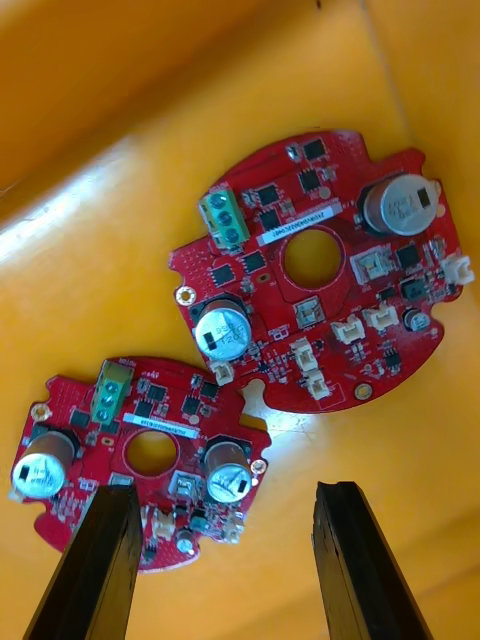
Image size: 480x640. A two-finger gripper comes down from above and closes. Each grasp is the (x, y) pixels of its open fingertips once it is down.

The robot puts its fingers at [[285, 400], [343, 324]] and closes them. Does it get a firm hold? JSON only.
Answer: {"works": false, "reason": "blocked"}

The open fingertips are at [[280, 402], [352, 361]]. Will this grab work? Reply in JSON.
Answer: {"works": true}

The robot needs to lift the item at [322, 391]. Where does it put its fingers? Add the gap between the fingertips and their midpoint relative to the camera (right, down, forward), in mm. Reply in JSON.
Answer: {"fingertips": [[290, 323], [325, 405]], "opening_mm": 32, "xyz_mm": [26, 19, 132]}

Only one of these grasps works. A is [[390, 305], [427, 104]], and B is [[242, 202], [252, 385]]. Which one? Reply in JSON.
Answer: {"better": "A", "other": "misses"}

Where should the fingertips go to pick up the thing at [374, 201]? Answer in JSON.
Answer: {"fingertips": [[390, 270], [392, 141]]}

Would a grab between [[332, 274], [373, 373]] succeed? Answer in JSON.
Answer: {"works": true}

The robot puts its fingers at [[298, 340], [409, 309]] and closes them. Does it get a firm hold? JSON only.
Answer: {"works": false, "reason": "blocked"}

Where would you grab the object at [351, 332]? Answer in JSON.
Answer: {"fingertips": [[348, 281], [376, 359]]}

